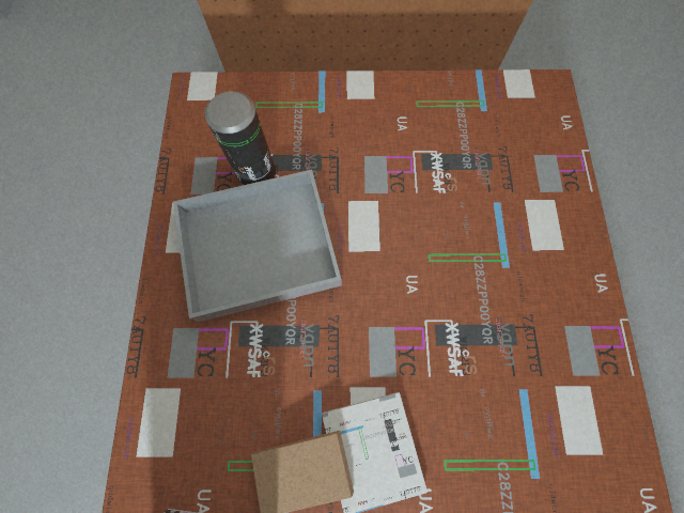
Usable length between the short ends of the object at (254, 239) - 17.1 cm
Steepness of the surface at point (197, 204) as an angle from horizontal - 86°
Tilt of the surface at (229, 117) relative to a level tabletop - 0°
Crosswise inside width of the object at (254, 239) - 14.2 cm
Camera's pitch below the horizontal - 73°
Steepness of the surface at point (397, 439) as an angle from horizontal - 0°
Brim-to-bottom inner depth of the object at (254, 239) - 2.7 cm
